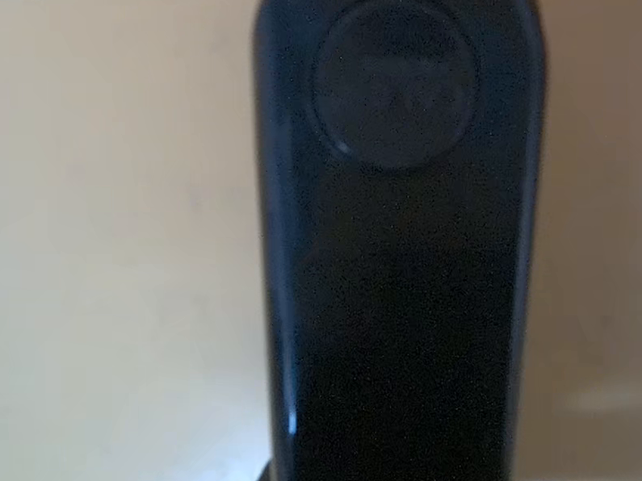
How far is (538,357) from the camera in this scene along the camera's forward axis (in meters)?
0.094

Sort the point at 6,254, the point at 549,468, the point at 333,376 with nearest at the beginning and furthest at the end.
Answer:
the point at 333,376, the point at 549,468, the point at 6,254

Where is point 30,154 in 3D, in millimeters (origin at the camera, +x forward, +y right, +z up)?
(115, -57, 17)

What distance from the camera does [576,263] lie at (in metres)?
0.087

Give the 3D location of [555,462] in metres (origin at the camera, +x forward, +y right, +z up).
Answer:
(0.098, 0.043, -0.037)

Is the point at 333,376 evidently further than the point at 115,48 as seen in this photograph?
No

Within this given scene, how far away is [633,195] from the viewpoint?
0.081 metres

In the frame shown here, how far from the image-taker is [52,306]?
123mm

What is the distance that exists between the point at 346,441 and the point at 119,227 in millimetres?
65

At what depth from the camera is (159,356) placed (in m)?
0.118

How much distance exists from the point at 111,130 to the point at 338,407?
0.225 ft

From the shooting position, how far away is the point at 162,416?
4.82 inches

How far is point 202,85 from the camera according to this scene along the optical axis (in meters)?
0.100

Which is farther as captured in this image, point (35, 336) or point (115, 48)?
point (35, 336)

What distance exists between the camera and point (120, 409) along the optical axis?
0.411ft

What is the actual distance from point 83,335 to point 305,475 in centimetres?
6.9

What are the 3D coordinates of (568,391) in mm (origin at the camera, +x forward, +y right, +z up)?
(94, 44, -24)

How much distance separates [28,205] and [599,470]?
0.119 meters

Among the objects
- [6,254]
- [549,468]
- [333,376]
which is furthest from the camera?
[6,254]

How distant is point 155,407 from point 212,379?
0.015m

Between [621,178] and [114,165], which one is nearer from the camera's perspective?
[621,178]

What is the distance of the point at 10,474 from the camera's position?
14.1 centimetres
